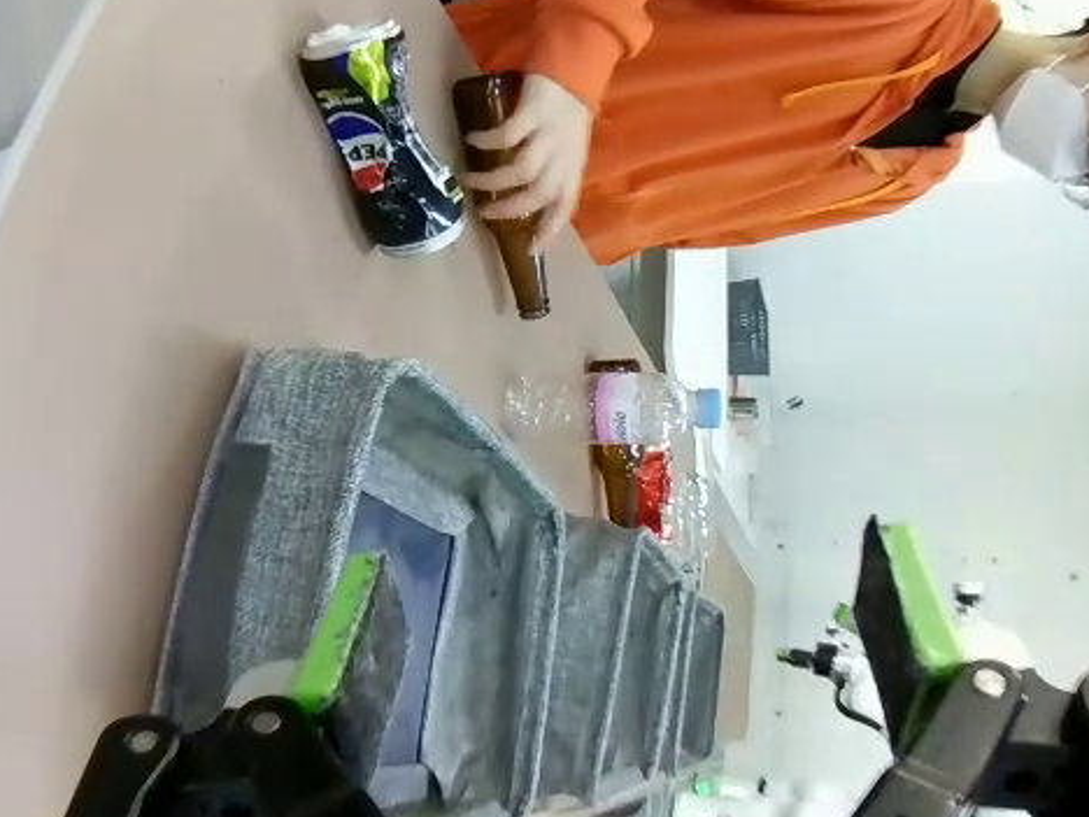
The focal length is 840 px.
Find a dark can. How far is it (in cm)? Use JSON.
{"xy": [408, 192], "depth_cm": 46.7}
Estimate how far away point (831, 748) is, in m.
2.981
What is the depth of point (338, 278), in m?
0.472
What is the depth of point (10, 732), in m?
0.248
